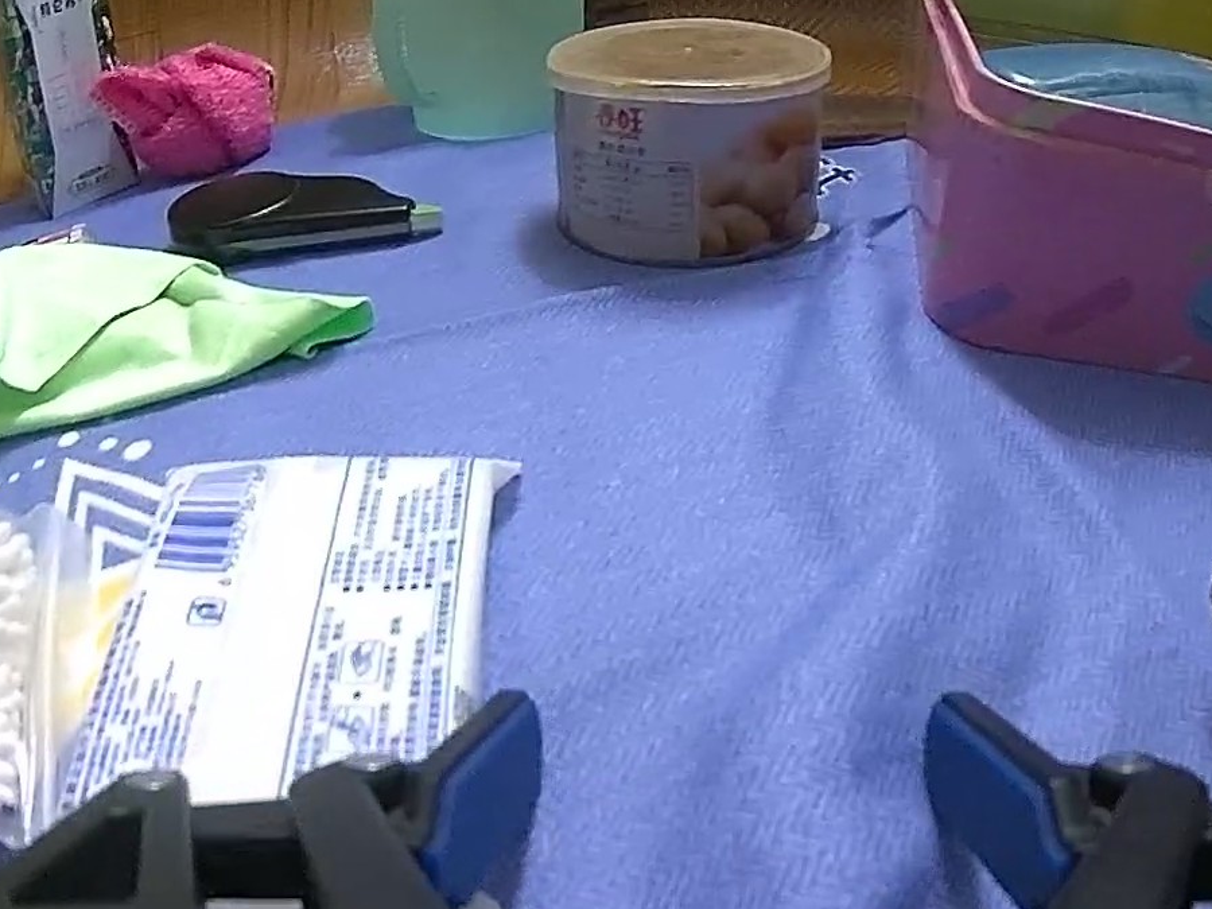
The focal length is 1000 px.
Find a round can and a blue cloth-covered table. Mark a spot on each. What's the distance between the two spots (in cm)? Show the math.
Round can: at (690, 140), depth ≈ 26.5 cm
Blue cloth-covered table: at (792, 498), depth ≈ 20.9 cm
Gap across the image ≈ 10.0 cm
Depth gap = 26.5 − 20.9 = 5.6 cm
Distance = √(gap across the image² + depth gap²) = √(10.0² + 5.6²) = 11.5 cm
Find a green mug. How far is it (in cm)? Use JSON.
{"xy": [482, 12], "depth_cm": 35.8}
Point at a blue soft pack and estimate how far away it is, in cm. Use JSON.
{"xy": [1127, 82], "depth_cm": 35.4}
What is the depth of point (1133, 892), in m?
0.074
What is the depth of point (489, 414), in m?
0.229
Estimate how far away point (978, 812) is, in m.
0.127
